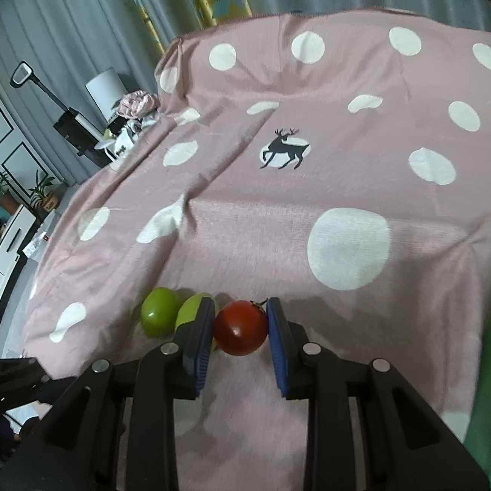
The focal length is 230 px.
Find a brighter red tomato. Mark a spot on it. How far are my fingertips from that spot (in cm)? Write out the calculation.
Where the fingertips would meet: pixel (244, 310), depth ≈ 12.9 cm
Brighter red tomato: pixel (240, 328), depth ≈ 10.7 cm
Ahead = object depth − fingertip depth = 10.7 − 12.9 = -2.2 cm
Right of the fingertips ≈ -0.2 cm
Down from the fingertips ≈ 0.3 cm
Straight-line distance = √(ahead² + right² + down²) = √((-2.2)² + (-0.2)² + 0.3²) = 2.2 cm
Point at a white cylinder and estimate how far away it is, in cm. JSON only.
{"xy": [105, 87], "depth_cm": 74.1}
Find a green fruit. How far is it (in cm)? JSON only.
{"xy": [160, 307], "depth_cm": 17.4}
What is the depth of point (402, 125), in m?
0.25
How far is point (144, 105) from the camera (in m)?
0.54
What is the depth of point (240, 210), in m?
0.21
